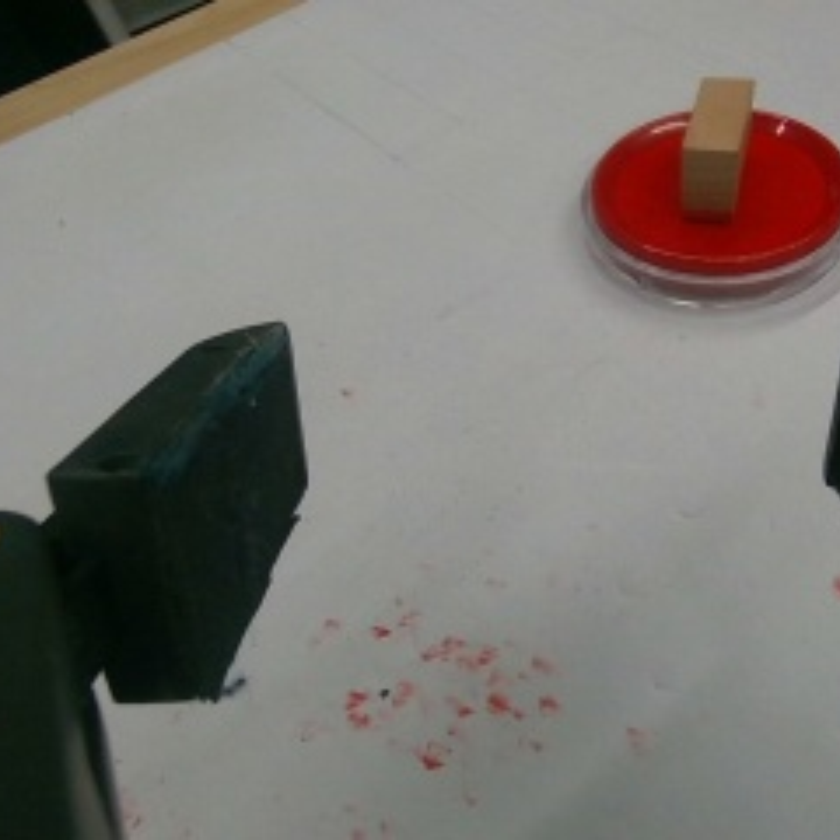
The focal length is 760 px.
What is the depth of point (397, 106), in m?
0.307
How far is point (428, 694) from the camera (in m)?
0.161
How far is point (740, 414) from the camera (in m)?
0.193
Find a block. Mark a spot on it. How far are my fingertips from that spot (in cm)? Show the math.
Where the fingertips would meet: pixel (562, 387), depth: about 10.8 cm
Block: pixel (722, 145), depth: about 20.0 cm
Ahead = object depth - fingertip depth = 20.0 - 10.8 = 9.2 cm
Right of the fingertips: about 4.6 cm
Down from the fingertips: about -6.8 cm
Straight-line distance = sqrt(ahead^2 + right^2 + down^2) = sqrt(9.2^2 + 4.6^2 + (-6.8)^2) = 12.3 cm
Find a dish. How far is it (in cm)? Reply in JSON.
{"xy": [792, 211], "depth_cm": 21.7}
